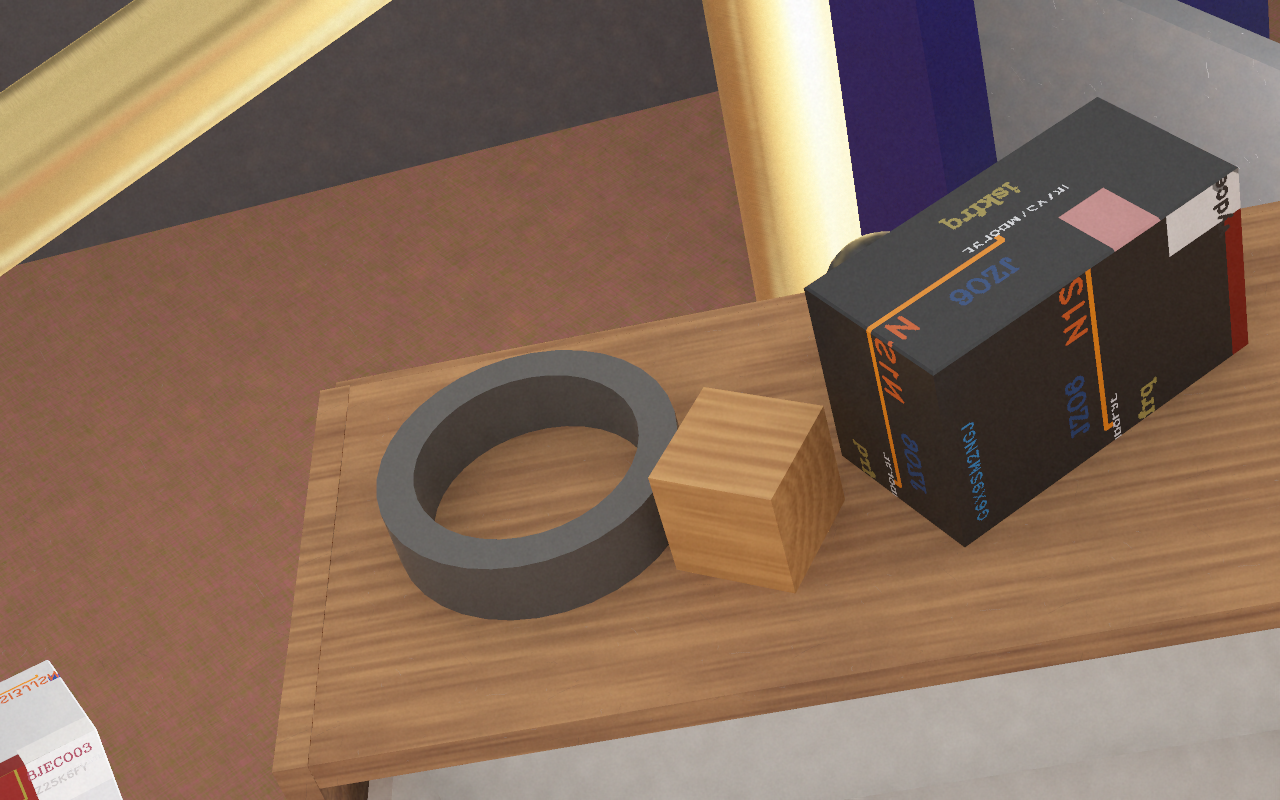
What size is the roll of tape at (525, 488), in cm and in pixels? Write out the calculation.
True size ≈ 9.6 cm
Edges: (390, 536), (672, 437)
Apparent size = √((672 − 390)² + (536 − 437)²) = 299 px
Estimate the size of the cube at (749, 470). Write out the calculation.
True size ≈ 5.8 cm
Edges: (728, 579), (764, 397)
Apparent size = √((764 − 728)² + (579 − 397)²) = 186 px
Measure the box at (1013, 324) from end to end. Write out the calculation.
True size ≈ 15.0 cm
Edges: (841, 448), (1235, 166)
Apparent size = √((1235 − 841)² + (448 − 166)²) = 485 px
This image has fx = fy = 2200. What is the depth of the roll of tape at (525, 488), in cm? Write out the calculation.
Depth = focal length × true size / apparent size = 2200 × 9.6 / 299 = 70.6 cm
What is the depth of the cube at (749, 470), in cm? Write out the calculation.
Depth = focal length × true size / apparent size = 2200 × 5.8 / 186 = 68.6 cm
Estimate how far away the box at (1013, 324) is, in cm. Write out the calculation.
Depth = focal length × true size / apparent size = 2200 × 15.0 / 485 = 68.0 cm
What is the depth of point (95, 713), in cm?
267.2
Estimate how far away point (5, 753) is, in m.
1.021
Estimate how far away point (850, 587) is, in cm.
67.6
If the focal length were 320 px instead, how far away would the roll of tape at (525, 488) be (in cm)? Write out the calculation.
Depth = focal length × true size / apparent size = 320 × 9.6 / 299 = 10.3 cm
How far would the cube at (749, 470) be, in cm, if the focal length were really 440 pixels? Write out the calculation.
Depth = focal length × true size / apparent size = 440 × 5.8 / 186 = 13.7 cm
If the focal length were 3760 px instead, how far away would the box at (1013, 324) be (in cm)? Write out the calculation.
Depth = focal length × true size / apparent size = 3760 × 15.0 / 485 = 116.3 cm
